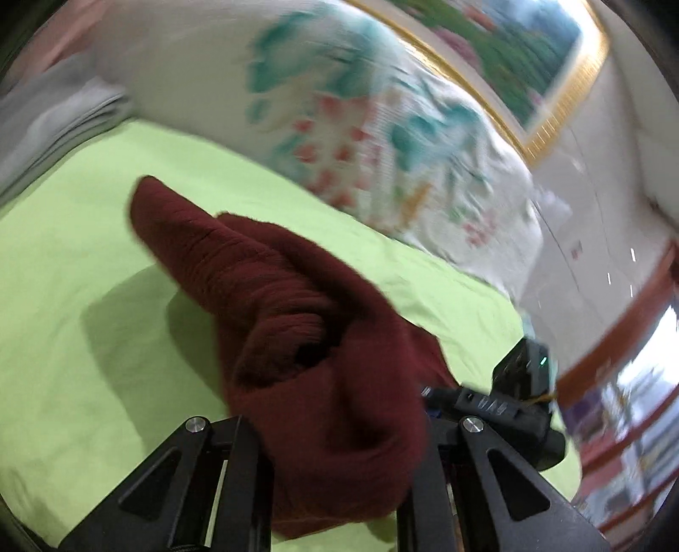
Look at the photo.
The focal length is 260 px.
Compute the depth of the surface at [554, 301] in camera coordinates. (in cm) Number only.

118.8

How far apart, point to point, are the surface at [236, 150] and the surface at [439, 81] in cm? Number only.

45.5

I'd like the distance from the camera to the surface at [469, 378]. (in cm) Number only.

39.2

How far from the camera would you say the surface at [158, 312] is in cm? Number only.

19.9

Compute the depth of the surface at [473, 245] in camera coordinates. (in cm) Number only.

64.5

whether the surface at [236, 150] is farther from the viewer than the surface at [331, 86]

yes

